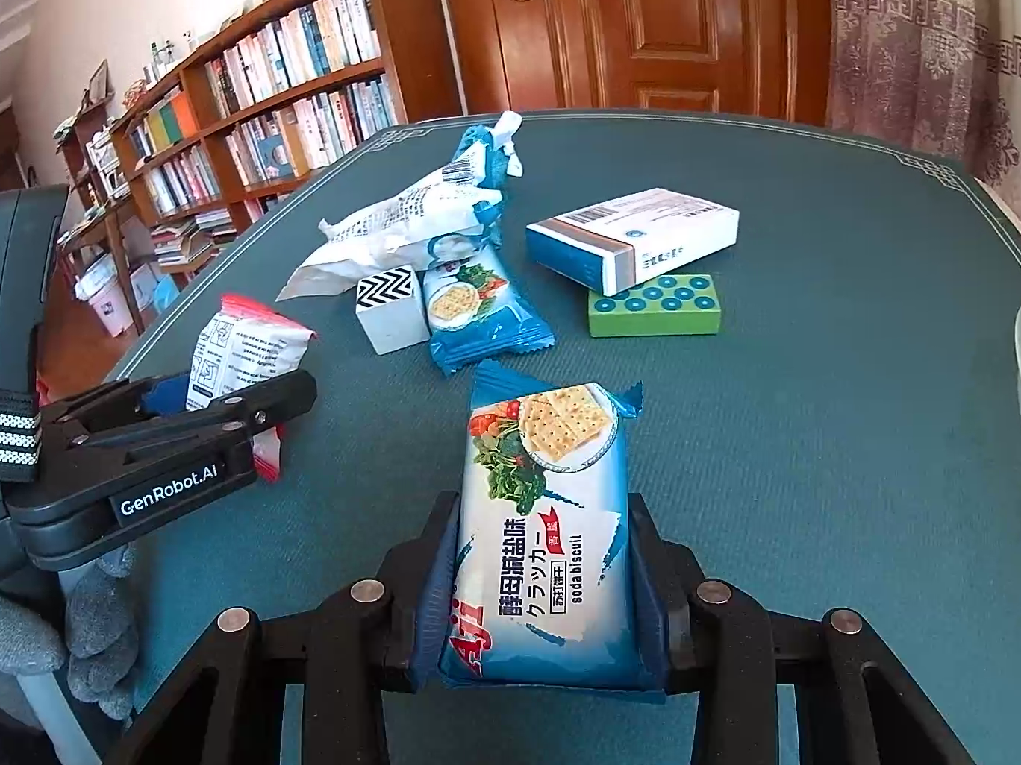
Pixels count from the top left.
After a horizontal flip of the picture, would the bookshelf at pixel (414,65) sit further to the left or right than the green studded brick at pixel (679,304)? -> Right
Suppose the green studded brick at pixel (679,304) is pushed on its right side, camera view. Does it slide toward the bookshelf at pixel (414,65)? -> Yes
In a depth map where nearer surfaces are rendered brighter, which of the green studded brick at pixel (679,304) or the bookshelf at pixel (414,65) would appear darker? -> The bookshelf
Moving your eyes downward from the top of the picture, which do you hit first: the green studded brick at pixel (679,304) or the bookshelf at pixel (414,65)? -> The bookshelf
